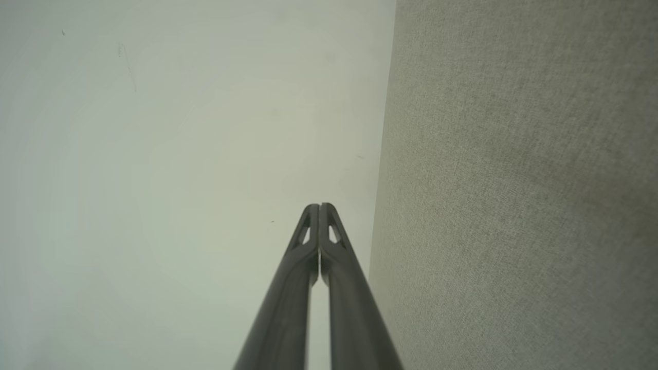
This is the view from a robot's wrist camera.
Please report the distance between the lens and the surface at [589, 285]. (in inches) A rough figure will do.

Roughly 5 in.

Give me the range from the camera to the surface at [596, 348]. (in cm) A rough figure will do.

12 cm.

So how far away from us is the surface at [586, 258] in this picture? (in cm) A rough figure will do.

Approximately 13 cm.

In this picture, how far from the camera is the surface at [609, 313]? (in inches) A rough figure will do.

Roughly 5 in.

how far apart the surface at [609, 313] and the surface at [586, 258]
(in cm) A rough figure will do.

I'd say 3 cm.

